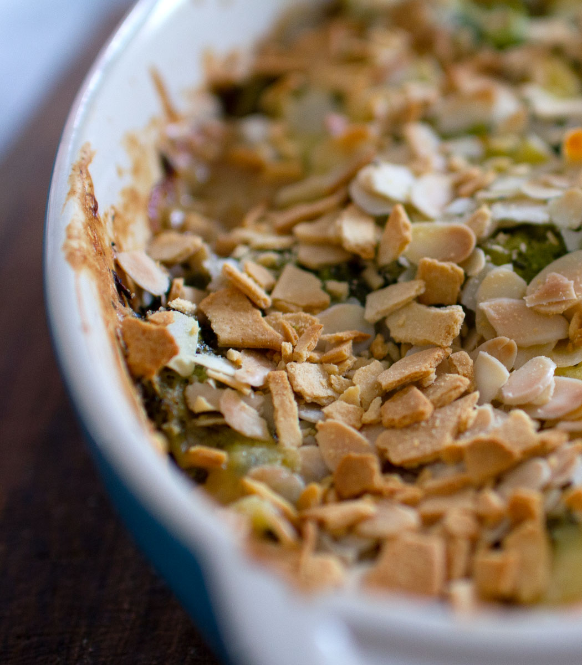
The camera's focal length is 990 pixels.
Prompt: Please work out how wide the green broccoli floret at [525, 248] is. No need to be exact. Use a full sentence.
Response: The estimated width of the green broccoli floret at [525, 248] is 2 centimeters.

